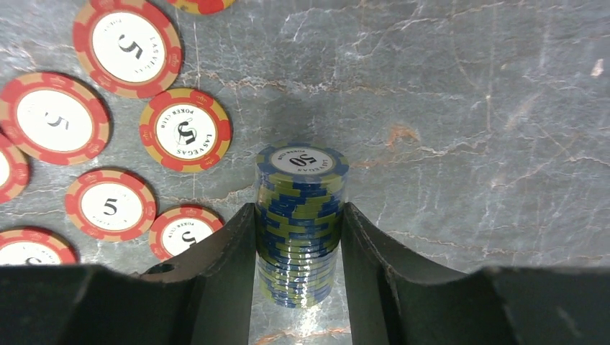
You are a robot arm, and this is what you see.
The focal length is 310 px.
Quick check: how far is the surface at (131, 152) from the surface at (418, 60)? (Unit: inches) That's roughly 6 inches.
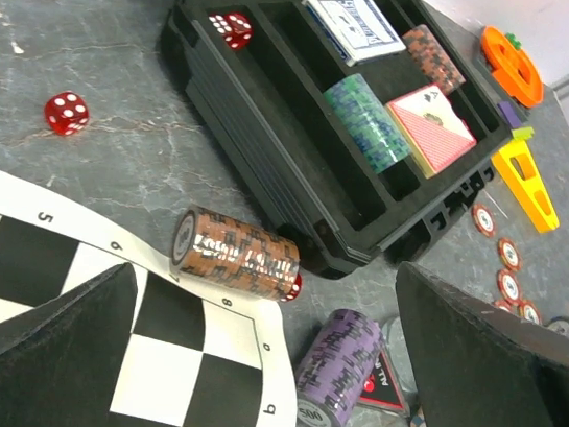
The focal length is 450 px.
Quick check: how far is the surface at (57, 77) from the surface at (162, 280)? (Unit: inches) That's roughly 5 inches.
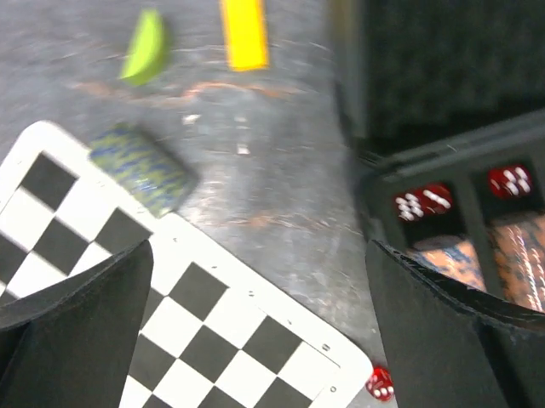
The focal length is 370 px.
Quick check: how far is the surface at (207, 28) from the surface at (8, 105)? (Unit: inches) That's roughly 7 inches.
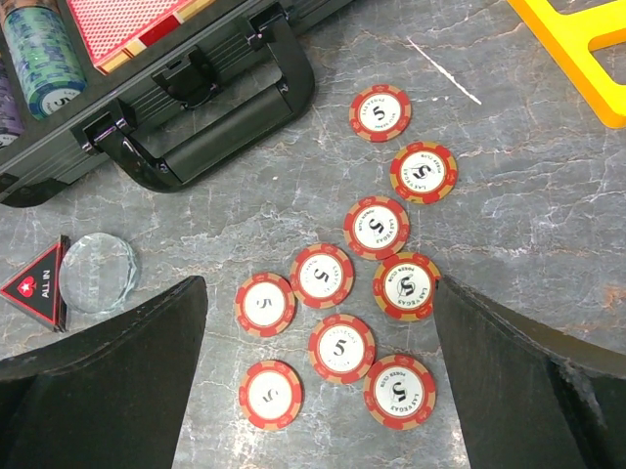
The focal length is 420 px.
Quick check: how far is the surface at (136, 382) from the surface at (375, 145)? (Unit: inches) That's roughly 8 inches.
